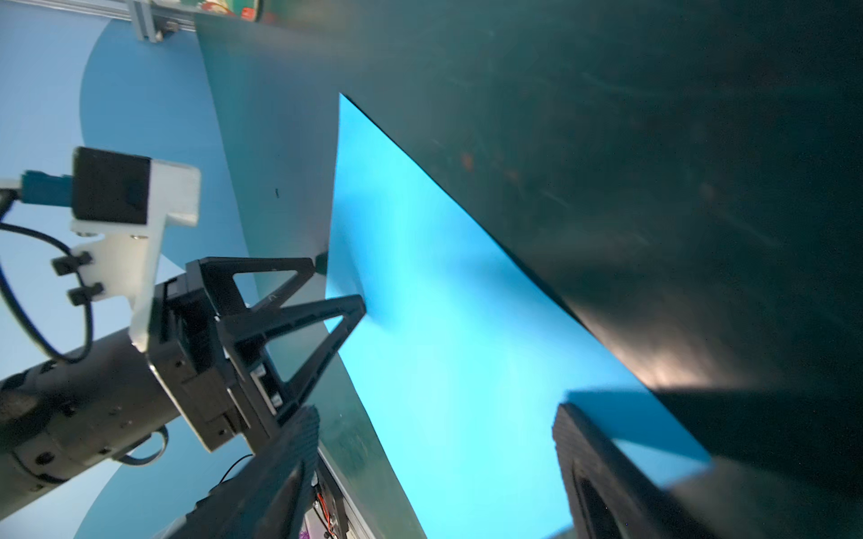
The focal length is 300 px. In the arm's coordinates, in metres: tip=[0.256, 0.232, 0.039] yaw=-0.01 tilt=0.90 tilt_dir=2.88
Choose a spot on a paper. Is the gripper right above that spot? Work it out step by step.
Paper: pixel (466, 349)
Where the gripper would land: (496, 378)
Offset right in the image ~ -0.015 m
Offset up in the image ~ 0.004 m
Image right, in the arm's axes = (cos(yaw), sin(yaw)) = (cos(-0.01), sin(-0.01)) = (1.000, -0.010)
Image up, in the arm's axes = (-sin(yaw), cos(yaw)) = (0.010, 1.000)
Move = offset right * image right + offset up * image up = -0.015 * (1.000, -0.010) + 0.004 * (0.010, 1.000) = (-0.015, 0.004) m
New position = tip + move = (0.256, 0.232) + (-0.015, 0.004) = (0.241, 0.236) m
Length of the move = sqrt((-0.015)**2 + 0.004**2) = 0.016 m
Lined up (within 0.02 m)? 0.016 < 0.02, so yes
